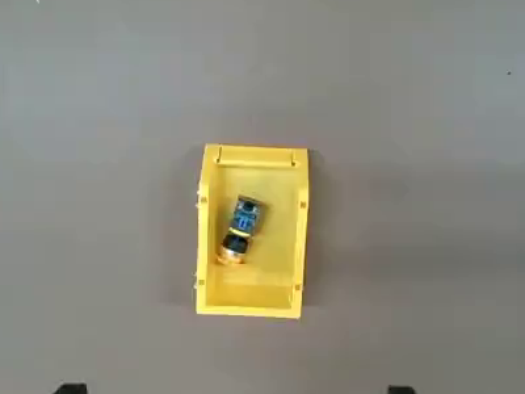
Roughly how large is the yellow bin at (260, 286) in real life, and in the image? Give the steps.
Real size ≈ 18.3 cm
Edges: (247, 314), (256, 147)
Apparent size = sqrt((256 - 247)^2 + (314 - 147)^2) = 167 px
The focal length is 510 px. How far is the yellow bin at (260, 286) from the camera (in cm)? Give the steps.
Depth = focal length * real size / apparent size = 510 * 18.3 / 167 = 55.9 cm
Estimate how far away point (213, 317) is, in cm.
62.9
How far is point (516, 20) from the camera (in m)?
0.562
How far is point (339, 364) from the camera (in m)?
0.643
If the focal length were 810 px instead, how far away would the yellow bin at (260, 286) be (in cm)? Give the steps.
Depth = focal length * real size / apparent size = 810 * 18.3 / 167 = 88.8 cm
